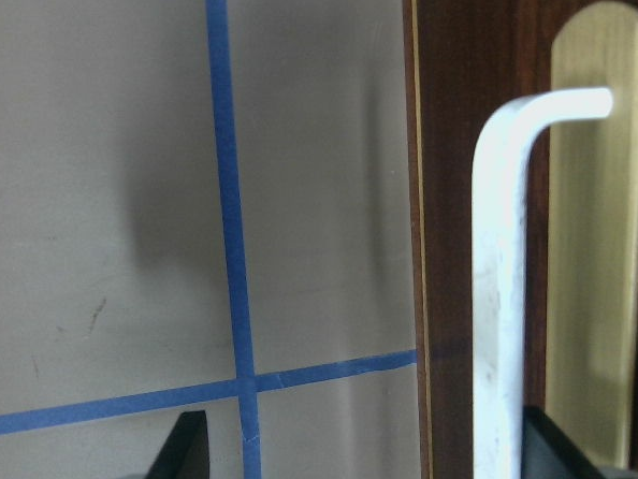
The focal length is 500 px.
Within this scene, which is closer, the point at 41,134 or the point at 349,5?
the point at 41,134

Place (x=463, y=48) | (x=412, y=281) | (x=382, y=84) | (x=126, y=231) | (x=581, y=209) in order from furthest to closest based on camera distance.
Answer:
1. (x=412, y=281)
2. (x=382, y=84)
3. (x=126, y=231)
4. (x=463, y=48)
5. (x=581, y=209)

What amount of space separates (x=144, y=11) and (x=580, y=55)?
190mm

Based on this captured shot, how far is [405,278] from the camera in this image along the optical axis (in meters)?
0.295

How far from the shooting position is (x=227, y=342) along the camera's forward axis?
0.269 m

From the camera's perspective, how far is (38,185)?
0.233 metres

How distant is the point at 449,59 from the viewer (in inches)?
9.12

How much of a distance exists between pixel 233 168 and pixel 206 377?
0.372 feet

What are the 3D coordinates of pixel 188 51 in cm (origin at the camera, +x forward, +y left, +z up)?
(24.3, 6.4, 9.2)

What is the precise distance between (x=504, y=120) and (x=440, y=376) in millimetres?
184

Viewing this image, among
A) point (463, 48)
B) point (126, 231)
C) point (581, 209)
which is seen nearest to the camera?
point (581, 209)

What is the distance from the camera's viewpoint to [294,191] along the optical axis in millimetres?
268

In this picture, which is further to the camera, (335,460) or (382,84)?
(335,460)

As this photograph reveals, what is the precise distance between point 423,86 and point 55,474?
0.902 ft

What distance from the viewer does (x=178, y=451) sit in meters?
0.121

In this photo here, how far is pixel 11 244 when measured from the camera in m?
0.233

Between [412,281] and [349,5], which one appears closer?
[349,5]

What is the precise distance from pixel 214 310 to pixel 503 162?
17.9cm

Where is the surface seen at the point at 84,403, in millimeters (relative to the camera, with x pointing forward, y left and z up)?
(252, 119, -83)

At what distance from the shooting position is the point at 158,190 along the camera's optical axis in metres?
0.248

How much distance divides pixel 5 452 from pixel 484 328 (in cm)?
24.2

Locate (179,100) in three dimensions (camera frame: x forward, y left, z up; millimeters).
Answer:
(245, 68, 68)

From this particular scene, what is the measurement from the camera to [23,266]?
0.236m
